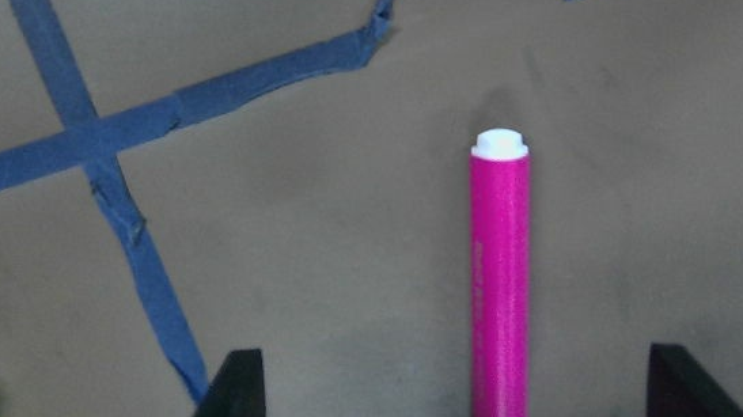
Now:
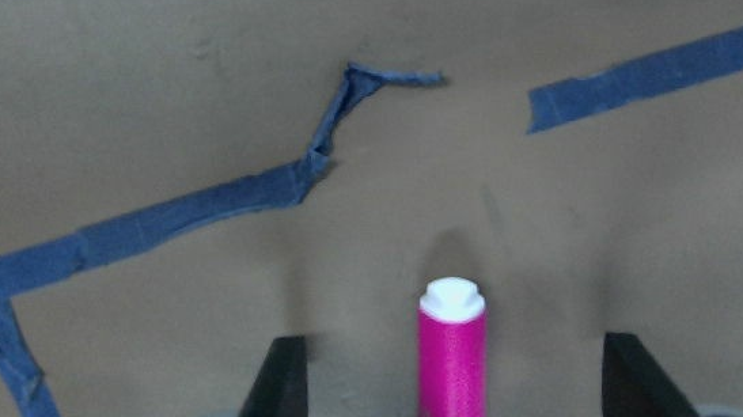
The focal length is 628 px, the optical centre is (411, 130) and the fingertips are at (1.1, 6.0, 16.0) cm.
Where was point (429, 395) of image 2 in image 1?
[481, 228]
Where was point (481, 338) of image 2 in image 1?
[525, 180]
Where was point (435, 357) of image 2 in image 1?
[486, 193]
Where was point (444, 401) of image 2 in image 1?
[494, 230]
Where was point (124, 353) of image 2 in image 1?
[215, 202]
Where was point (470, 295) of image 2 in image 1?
[517, 140]
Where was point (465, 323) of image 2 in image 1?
[513, 161]
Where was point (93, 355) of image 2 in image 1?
[188, 204]
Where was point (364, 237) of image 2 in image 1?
[421, 95]
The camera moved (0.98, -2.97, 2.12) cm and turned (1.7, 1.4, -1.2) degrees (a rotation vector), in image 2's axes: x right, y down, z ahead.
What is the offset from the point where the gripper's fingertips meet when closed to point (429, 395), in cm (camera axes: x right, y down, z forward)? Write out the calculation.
In image 1: (481, 228)
Lens distortion: small
With the camera's turn undone = (481, 228) rotated by (-1.7, -1.4, 1.2) degrees = (464, 248)
Parallax in y = 248 - 395 = -147 px
Pixels from centre = 248 - 130 = 118 px
Depth = (focal length * move down - pixels from centre * move ahead) / parallax = (628 * (-2.97) - 118 * 2.12) / (-147) = (-1865.16 - 250.16) / (-147) = -2115.32 / (-147) = 14.4 cm
Right of the camera = (x - centre x) * depth / focal length = (429 - 411) * 14.4 / 628 = 0.4 cm
Down from the camera = (y - centre y) * depth / focal length = (395 - 130) * 14.4 / 628 = 6.1 cm
From the fingertips = (right, down, depth) - fingertips = (0.4, 6.1, 14.4) - (1.1, 6.0, 16.0) = (-0.7, 0.1, -1.6) cm
Is that point where the fingertips would close? yes
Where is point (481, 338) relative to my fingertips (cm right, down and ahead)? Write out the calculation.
In image 1: (525, 180)
Lens distortion: small
With the camera's turn undone = (525, 180) rotated by (-1.7, -1.4, 1.2) degrees = (508, 201)
Parallax in y = 201 - 338 = -137 px
Pixels from centre = 201 - 130 = 71 px
Depth = (focal length * move down - pixels from centre * move ahead) / parallax = (628 * (-2.97) - 71 * 2.12) / (-137) = (-1865.16 - 150.52) / (-137) = -2015.68 / (-137) = 14.7 cm
Right of the camera = (x - centre x) * depth / focal length = (481 - 411) * 14.7 / 628 = 1.6 cm
Down from the camera = (y - centre y) * depth / focal length = (338 - 130) * 14.7 / 628 = 4.9 cm
From the fingertips = (right, down, depth) - fingertips = (1.6, 4.9, 14.7) - (1.1, 6.0, 16.0) = (0.5, -1.1, -1.3) cm
Is that point where the fingertips would close? maybe
